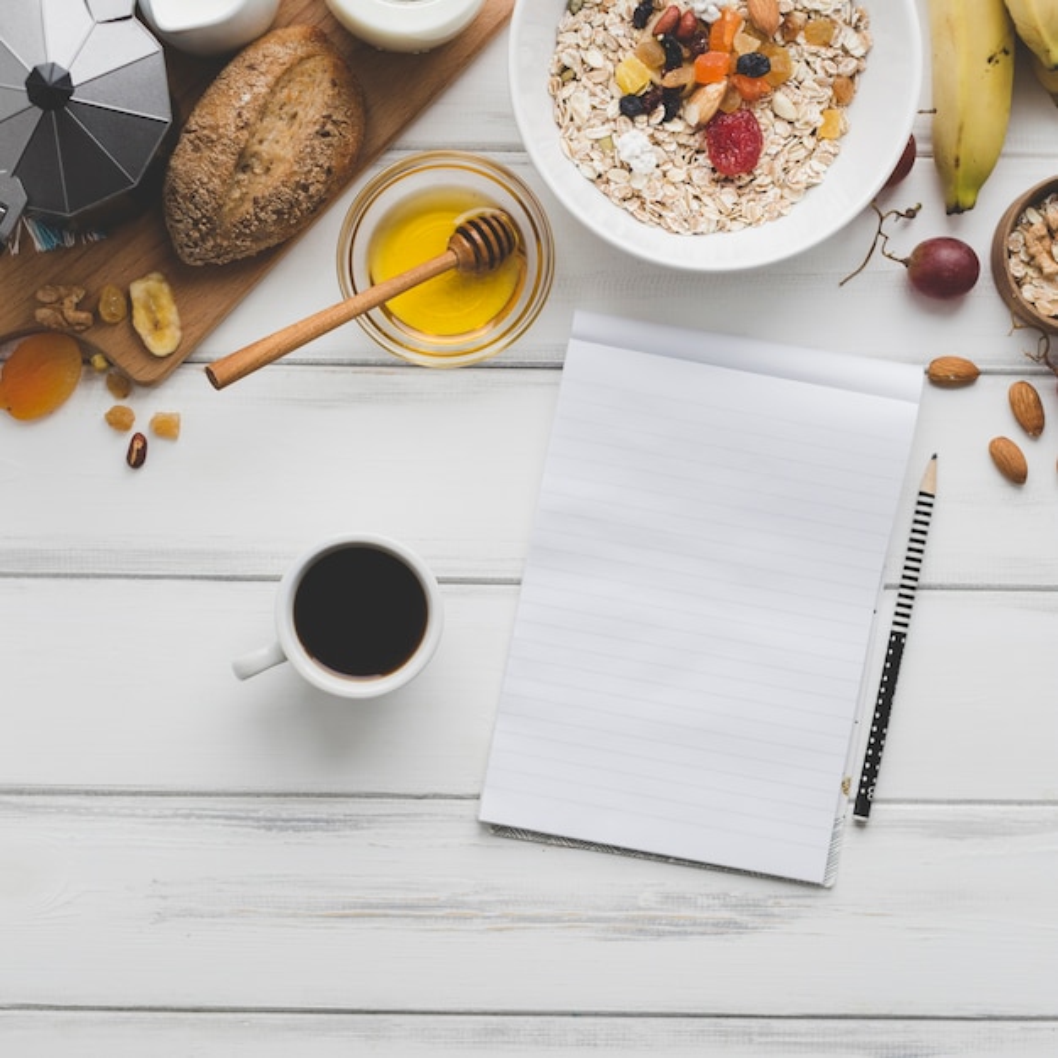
From the look of it, the white coffee cup at pixel [354, 617] is 70 cm from the camera.
Physically, the dried fruit piece at pixel [156, 313] is about 3 cm in length.
In real life, the wooden honey dipper at pixel [460, 254] is about 14 cm long.
The real width of the loaf of bread at pixel [264, 147] is roughly 6 cm.
The real-world width of the white notepad at pixel [698, 599] is close to 14 cm.
To grasp the white coffee cup at pixel [354, 617], the gripper must open about 6 cm.
